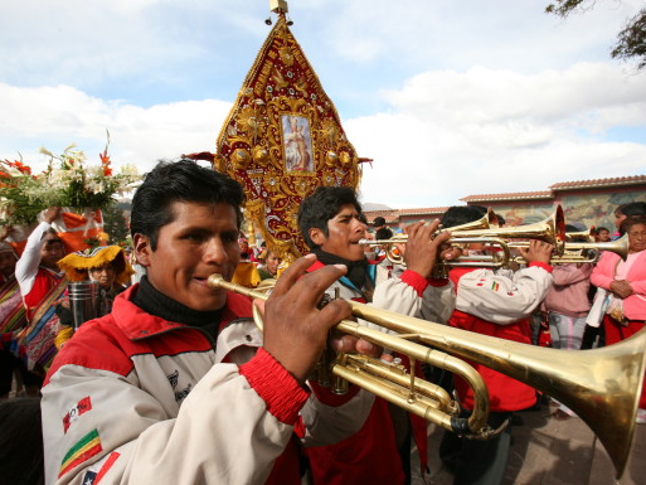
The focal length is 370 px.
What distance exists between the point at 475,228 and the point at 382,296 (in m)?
1.22

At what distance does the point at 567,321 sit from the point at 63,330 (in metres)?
5.72

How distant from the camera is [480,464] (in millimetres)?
2464

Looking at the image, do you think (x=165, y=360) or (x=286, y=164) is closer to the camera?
(x=165, y=360)

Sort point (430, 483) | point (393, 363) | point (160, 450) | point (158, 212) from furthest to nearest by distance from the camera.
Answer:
point (430, 483) > point (158, 212) > point (393, 363) > point (160, 450)

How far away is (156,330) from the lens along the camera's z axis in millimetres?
1277

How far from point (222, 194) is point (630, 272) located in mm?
4790

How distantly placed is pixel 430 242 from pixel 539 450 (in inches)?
114

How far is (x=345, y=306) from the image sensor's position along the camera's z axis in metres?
0.94

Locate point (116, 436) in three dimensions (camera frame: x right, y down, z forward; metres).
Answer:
(-0.50, 0.47, 0.87)

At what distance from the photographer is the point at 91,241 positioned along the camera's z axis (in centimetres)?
407

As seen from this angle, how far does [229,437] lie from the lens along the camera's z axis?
2.54 ft

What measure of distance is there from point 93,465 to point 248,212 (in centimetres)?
298

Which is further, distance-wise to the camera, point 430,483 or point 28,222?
point 28,222

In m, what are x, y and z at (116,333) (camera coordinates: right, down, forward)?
(-0.71, 0.31, 1.26)

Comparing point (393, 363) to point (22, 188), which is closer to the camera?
point (393, 363)

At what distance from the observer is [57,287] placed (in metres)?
3.80

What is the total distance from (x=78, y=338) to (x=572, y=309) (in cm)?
543

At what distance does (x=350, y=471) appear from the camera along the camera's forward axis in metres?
1.80

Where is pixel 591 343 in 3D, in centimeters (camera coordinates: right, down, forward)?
(397, 149, 546)

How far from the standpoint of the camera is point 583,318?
15.7 ft

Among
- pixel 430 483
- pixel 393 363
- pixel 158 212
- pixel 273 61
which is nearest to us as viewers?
pixel 393 363

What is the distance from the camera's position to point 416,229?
253cm
